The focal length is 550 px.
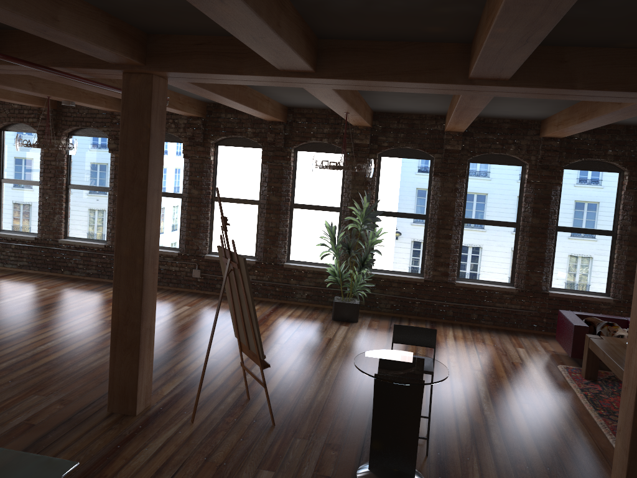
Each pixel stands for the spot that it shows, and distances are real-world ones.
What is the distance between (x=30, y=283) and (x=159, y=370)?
486cm

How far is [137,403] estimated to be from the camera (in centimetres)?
503

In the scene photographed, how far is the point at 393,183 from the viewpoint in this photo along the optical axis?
9392 millimetres

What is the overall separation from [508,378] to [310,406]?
269 centimetres

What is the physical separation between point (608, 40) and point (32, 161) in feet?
33.4

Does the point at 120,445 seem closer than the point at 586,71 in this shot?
No

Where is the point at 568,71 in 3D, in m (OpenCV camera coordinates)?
(1.83, -1.04, 4.04)

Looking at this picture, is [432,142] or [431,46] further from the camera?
[432,142]

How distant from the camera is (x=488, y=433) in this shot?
5.21 meters

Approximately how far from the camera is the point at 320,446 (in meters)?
4.73

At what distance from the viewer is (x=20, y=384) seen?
5516mm

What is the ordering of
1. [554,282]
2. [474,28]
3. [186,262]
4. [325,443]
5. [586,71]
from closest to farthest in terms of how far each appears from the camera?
[474,28]
[586,71]
[325,443]
[554,282]
[186,262]

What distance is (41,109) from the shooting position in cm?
1009

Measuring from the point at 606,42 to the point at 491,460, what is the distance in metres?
3.45

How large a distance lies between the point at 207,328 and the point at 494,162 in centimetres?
524

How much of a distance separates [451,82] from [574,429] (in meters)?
3.68

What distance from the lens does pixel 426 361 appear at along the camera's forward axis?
436 cm

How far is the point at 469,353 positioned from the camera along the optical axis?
24.9 feet

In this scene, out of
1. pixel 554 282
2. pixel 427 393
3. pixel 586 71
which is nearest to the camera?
pixel 586 71

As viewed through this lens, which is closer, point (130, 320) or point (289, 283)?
point (130, 320)

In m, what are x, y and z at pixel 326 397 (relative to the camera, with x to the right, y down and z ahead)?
(0.08, 1.92, 5.77)

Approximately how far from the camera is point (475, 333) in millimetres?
8596

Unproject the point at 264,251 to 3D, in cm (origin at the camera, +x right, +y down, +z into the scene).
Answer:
(-96, 67, 969)
